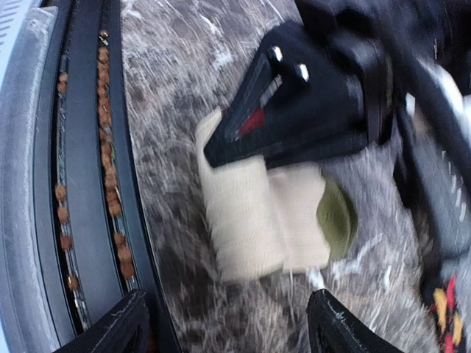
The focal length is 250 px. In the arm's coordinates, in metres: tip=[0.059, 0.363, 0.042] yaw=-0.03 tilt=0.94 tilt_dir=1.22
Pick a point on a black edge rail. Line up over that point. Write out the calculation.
Black edge rail: at (137, 238)
Spot straight below the gripper: (205, 299)
Gap right in the picture ≈ -0.037 m
Gap up in the picture ≈ 0.030 m
Picture right, in the arm's axes = (cos(yaw), sin(yaw)) = (cos(-0.03), sin(-0.03)) = (1.000, -0.030)
Picture up, in the arm's axes = (-sin(yaw), cos(yaw)) = (0.030, 1.000)
Move = gap right × picture right + gap up × picture up = -0.037 × (1.000, -0.030) + 0.030 × (0.030, 1.000) = (-0.036, 0.031) m
Target = tip + move = (0.059, 0.363) + (-0.036, 0.031) = (0.023, 0.394) m
Length of the move = √((-0.036)² + 0.031²) = 0.048 m
Lined up to begin with (within 0.02 m)? 0.048 ≥ 0.02, so no
